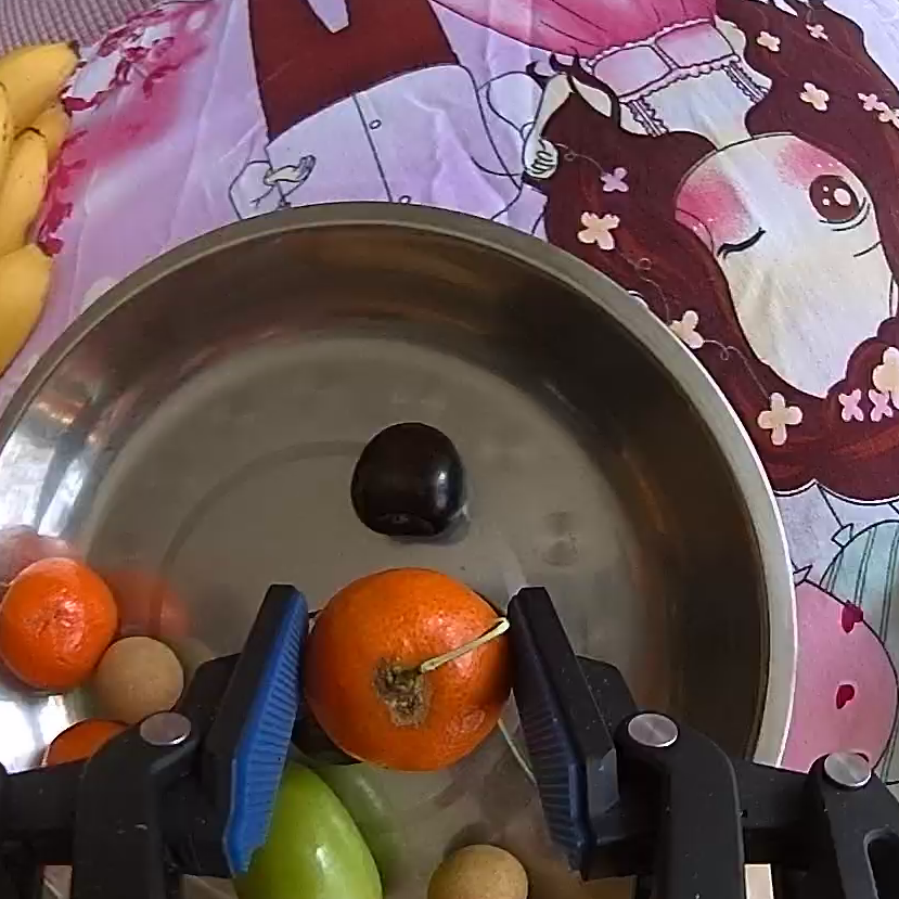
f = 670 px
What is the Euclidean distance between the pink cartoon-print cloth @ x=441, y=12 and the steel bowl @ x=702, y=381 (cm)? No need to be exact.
About 20 centimetres
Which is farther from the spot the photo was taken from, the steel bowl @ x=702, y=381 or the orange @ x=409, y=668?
The steel bowl
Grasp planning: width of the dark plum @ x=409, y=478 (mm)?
About 29 millimetres
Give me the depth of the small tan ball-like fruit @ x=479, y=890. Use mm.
About 132 millimetres
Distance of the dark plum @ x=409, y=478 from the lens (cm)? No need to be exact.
About 16 centimetres
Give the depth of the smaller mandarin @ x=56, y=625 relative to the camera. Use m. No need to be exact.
About 0.16 metres
